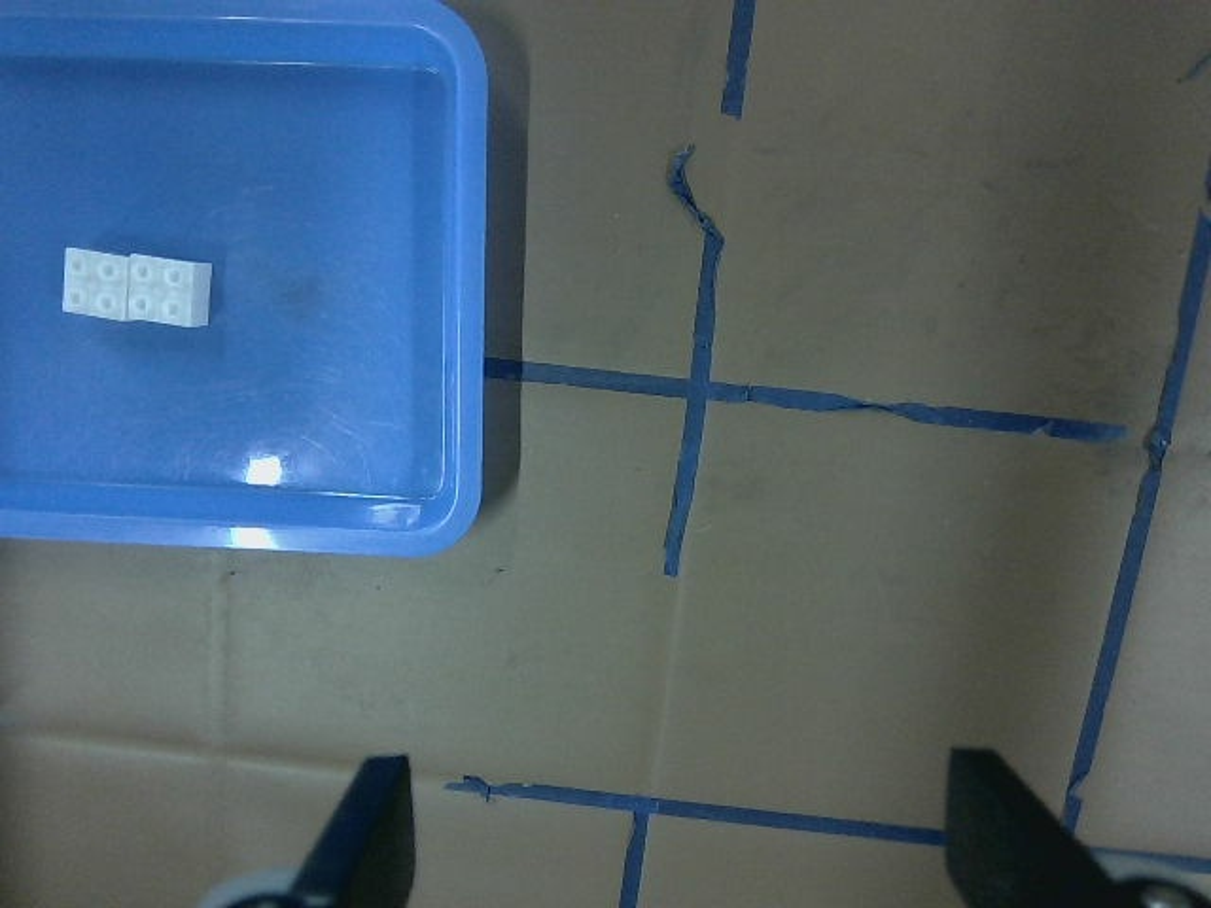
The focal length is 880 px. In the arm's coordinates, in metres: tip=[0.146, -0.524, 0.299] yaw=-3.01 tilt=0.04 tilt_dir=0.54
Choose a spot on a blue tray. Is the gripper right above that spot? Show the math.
Blue tray: pixel (296, 146)
Where the gripper would land: (654, 490)
Gap right in the image ≈ -0.174 m
Gap up in the image ≈ 0.177 m
Image right, in the arm's axes = (cos(yaw), sin(yaw)) = (cos(-3.01), sin(-3.01)) = (-0.991, -0.131)
Image up, in the arm's axes = (-sin(yaw), cos(yaw)) = (0.131, -0.991)
Move = gap right × image right + gap up × image up = -0.174 × (-0.991, -0.131) + 0.177 × (0.131, -0.991) = (0.196, -0.153) m
Goal = tip + move = (0.146, -0.524) + (0.196, -0.153) = (0.342, -0.677) m
Length of the move = √(0.196² + (-0.153)²) = 0.249 m
Lined up (within 0.02 m)? 0.249 ≥ 0.02, so no
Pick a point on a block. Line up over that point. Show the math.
Block: pixel (95, 275)
Where the gripper would land: (654, 490)
Gap right in the image ≈ -0.274 m
Gap up in the image ≈ 0.117 m
Image right, in the arm's axes = (cos(yaw), sin(yaw)) = (cos(-3.01), sin(-3.01)) = (-0.991, -0.131)
Image up, in the arm's axes = (-sin(yaw), cos(yaw)) = (0.131, -0.991)
Move = gap right × image right + gap up × image up = -0.274 × (-0.991, -0.131) + 0.117 × (0.131, -0.991) = (0.287, -0.080) m
Goal = tip + move = (0.146, -0.524) + (0.287, -0.080) = (0.433, -0.604) m
Length of the move = √(0.287² + (-0.080)²) = 0.298 m
Already lined up (within 0.02 m)? 0.298 ≥ 0.02, so no
